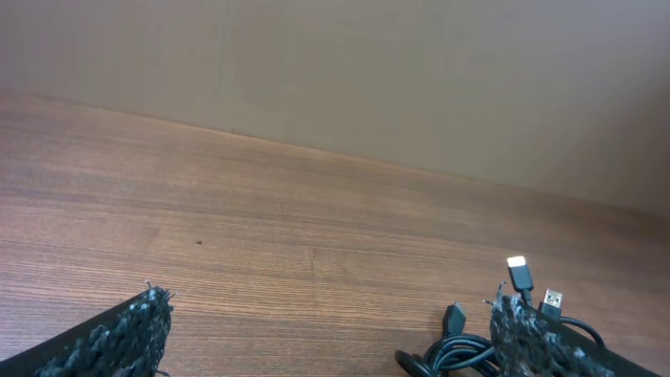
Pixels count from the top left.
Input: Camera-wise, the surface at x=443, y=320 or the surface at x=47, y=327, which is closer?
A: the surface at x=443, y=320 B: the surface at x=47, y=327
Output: B
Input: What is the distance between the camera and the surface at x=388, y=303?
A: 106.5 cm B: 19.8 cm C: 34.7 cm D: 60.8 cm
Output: C
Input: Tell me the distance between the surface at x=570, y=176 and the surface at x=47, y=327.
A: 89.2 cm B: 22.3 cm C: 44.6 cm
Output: A
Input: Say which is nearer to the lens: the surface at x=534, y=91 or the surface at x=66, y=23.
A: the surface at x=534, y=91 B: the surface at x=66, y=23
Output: B
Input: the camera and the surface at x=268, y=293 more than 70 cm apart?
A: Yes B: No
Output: B
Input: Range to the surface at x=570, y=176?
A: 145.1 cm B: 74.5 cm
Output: B
